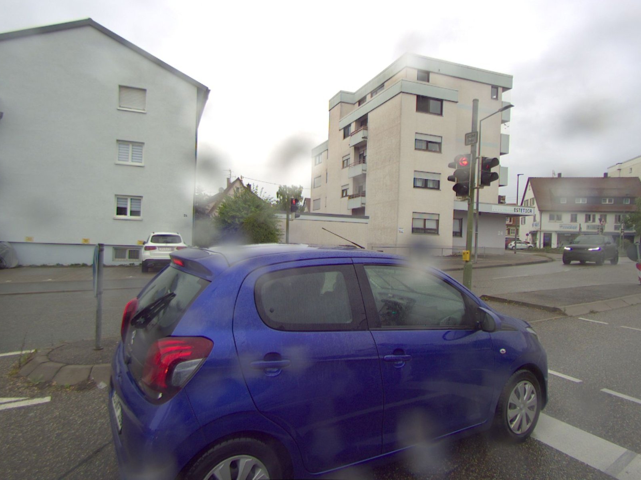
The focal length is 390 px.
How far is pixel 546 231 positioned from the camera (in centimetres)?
7010

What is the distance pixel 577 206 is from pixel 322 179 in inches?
1888

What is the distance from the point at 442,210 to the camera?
31120mm

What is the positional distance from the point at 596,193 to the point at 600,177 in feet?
18.2

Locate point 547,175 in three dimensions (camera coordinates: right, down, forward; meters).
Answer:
(41.37, -11.30, 74.43)

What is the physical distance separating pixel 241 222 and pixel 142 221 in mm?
6256

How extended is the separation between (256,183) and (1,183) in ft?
37.8

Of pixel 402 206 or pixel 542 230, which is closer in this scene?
pixel 402 206

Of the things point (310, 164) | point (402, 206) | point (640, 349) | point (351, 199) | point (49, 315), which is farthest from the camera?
point (310, 164)

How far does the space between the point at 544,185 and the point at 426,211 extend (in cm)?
5355

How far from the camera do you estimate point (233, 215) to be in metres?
17.3

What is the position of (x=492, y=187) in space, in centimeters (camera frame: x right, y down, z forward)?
(1501, -439, 3534)

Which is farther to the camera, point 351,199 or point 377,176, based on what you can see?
point 351,199

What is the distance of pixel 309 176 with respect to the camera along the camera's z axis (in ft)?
171

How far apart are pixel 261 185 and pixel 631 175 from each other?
257 ft

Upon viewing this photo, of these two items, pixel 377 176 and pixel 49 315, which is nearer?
pixel 49 315

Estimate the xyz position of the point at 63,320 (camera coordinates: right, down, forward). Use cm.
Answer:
(-1225, 367, 1813)

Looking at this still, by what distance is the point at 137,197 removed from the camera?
64.5 feet

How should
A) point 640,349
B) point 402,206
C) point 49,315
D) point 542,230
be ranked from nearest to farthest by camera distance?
point 640,349 → point 49,315 → point 402,206 → point 542,230

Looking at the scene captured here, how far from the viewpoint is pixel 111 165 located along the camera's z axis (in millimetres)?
18986

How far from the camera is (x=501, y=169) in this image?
117 feet

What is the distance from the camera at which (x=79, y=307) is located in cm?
1848

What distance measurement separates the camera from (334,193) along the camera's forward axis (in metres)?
39.8
